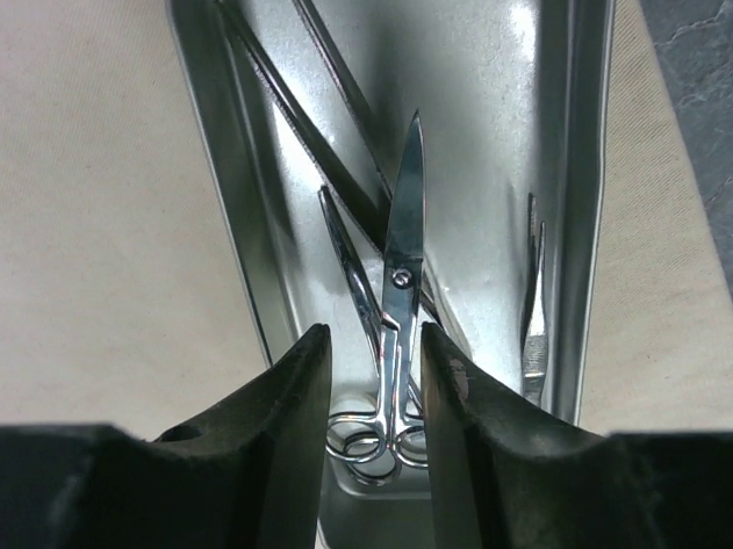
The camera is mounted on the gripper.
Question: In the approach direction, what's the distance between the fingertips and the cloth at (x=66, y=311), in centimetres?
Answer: 2.0 centimetres.

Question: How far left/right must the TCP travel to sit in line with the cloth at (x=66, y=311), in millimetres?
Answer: Looks like 108 millimetres left.

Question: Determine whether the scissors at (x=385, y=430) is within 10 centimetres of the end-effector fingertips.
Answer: yes

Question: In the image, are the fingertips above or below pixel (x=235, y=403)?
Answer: The fingertips appear above pixel (x=235, y=403) in the image.

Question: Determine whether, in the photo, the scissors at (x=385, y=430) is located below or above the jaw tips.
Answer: The scissors at (x=385, y=430) appears below the jaw tips in the photo.

